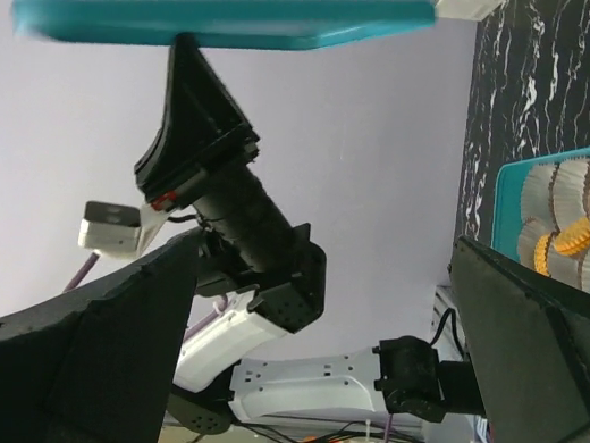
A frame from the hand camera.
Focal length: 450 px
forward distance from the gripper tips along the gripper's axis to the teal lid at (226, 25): 20.2 centimetres
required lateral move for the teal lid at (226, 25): Left
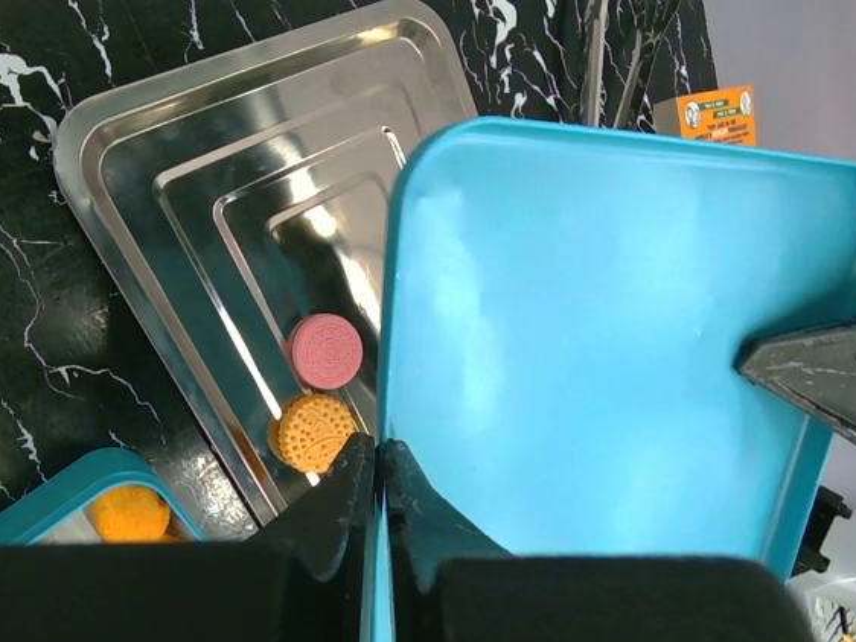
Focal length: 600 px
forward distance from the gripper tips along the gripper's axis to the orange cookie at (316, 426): 12.2 centimetres
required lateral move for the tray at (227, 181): Left
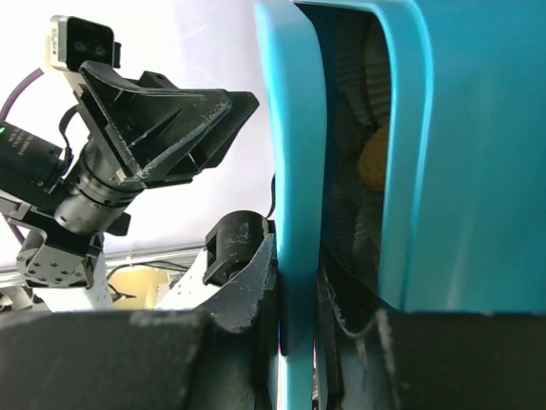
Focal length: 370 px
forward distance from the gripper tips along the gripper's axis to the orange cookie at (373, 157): 5.0 centimetres
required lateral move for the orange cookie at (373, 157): Right
